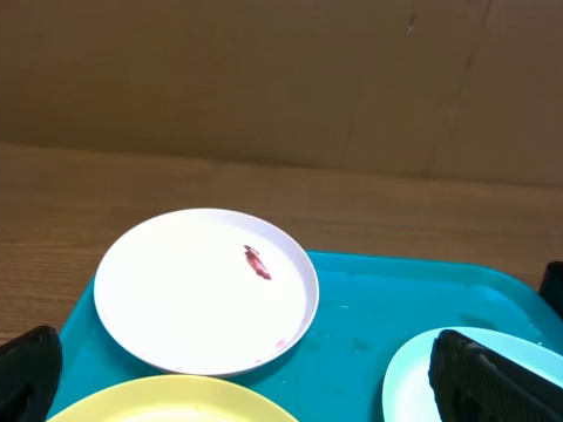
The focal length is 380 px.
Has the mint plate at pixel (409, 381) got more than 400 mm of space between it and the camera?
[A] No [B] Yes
A

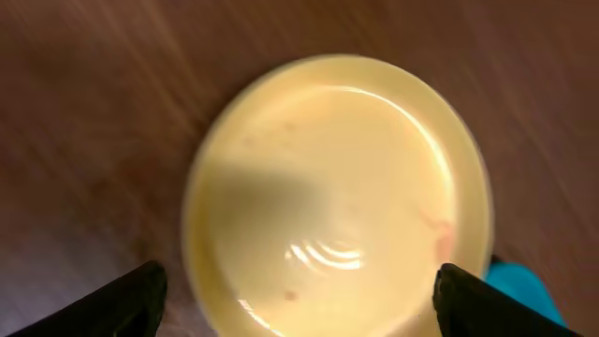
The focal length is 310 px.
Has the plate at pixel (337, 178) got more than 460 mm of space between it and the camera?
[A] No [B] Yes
A

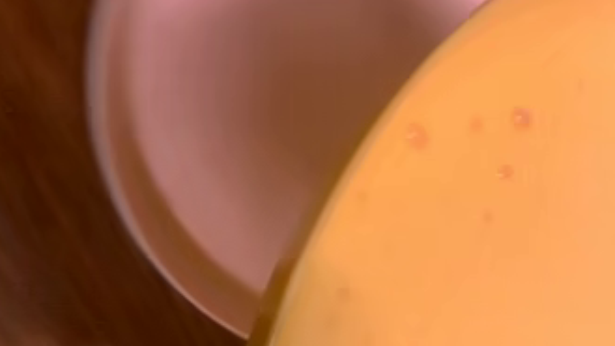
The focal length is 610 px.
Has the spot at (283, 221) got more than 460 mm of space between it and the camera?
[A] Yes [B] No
B

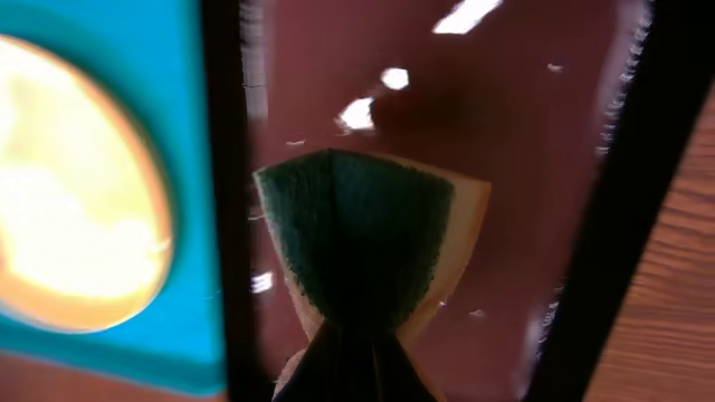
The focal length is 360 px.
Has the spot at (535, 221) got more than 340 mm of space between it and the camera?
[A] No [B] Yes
A

